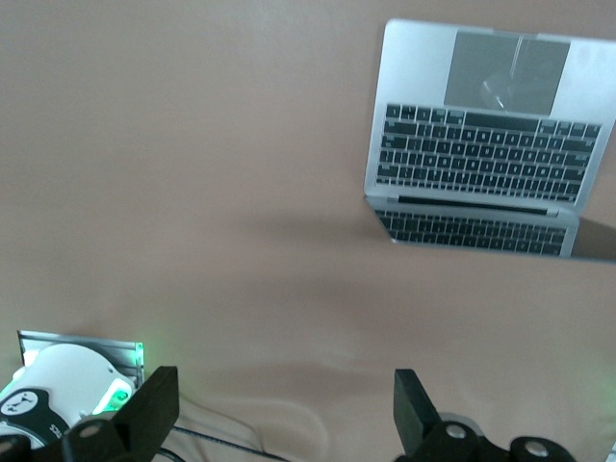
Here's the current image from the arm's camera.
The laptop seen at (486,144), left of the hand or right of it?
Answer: Easy: right.
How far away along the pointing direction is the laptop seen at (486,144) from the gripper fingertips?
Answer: I'd say 323mm.
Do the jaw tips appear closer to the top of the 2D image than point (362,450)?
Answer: Yes.
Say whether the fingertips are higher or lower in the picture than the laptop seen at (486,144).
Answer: The fingertips are lower in the picture.
